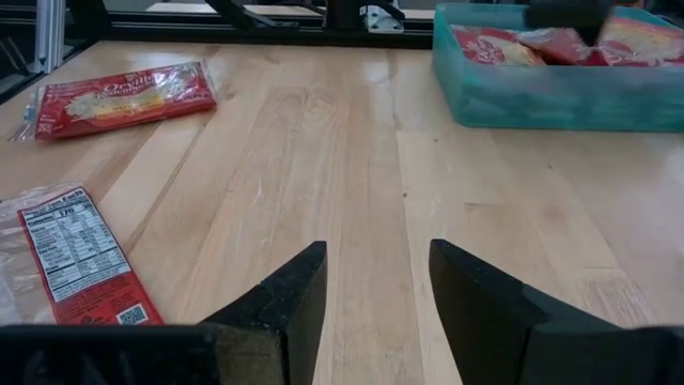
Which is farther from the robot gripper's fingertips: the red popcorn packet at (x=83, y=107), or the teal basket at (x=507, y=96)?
The red popcorn packet
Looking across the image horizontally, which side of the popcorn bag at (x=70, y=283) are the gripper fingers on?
Right
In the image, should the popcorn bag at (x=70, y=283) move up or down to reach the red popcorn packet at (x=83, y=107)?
Up
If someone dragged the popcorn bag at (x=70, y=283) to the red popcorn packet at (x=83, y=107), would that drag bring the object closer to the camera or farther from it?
Farther
